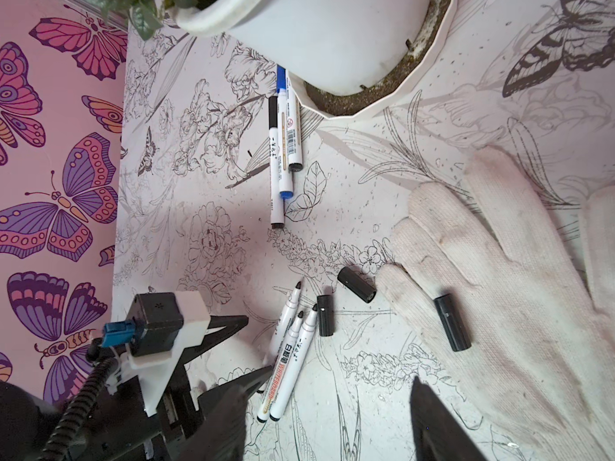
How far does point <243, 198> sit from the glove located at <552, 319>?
316 millimetres
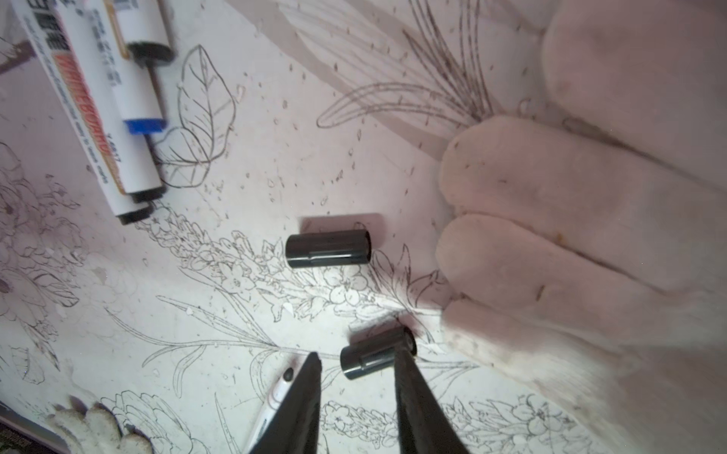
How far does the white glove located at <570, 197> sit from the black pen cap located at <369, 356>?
96 millimetres
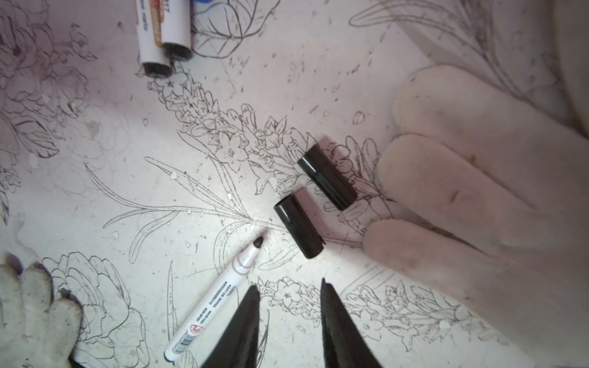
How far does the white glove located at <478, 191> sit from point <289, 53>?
110 millimetres
